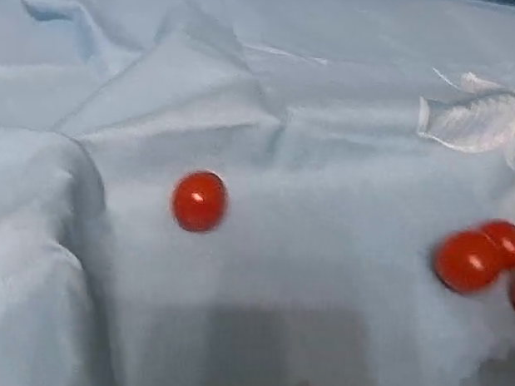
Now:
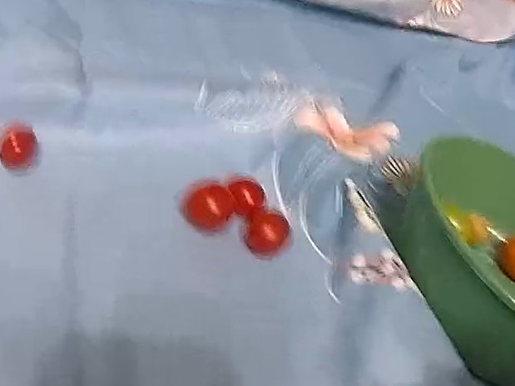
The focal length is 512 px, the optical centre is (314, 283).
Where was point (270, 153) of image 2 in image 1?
[514, 184]
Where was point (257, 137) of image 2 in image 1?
[491, 161]
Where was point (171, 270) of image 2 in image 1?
[443, 359]
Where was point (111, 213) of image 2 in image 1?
[347, 284]
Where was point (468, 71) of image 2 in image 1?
out of view
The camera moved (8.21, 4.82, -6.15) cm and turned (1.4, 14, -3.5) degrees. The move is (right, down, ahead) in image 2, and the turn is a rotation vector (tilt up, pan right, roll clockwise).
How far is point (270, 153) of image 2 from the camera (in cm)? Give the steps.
In image 1: (514, 184)
Lens distortion: too large to triangulate
Depth by eye: about 37.1 cm
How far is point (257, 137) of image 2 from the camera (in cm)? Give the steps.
In image 1: (491, 161)
Lens distortion: too large to triangulate
Depth by eye: about 38.0 cm
